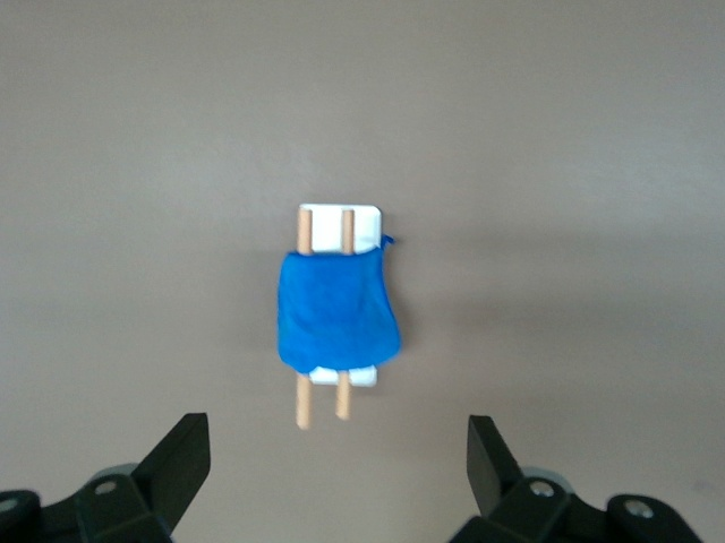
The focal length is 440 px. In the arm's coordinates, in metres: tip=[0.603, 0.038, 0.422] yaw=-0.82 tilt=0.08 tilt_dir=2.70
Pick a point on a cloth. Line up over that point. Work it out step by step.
Cloth: pixel (335, 319)
Where the gripper would land: (379, 294)
Gap right in the picture ~ -0.046 m
Gap up in the picture ~ -0.020 m
Picture right, in the arm's axes = (cos(yaw), sin(yaw)) = (cos(-0.82), sin(-0.82)) = (0.682, -0.731)
Picture up, in the arm's axes = (-sin(yaw), cos(yaw)) = (0.731, 0.682)
Move = gap right * picture right + gap up * picture up = -0.046 * (0.682, -0.731) + (-0.020) * (0.731, 0.682) = (-0.046, 0.020) m
New position = tip + move = (0.603, 0.038) + (-0.046, 0.020) = (0.557, 0.058) m
Distance to move = sqrt((-0.046)**2 + 0.020**2) = 0.050 m
Lined up before moving (within 0.02 m)? 0.050 >= 0.02, so no
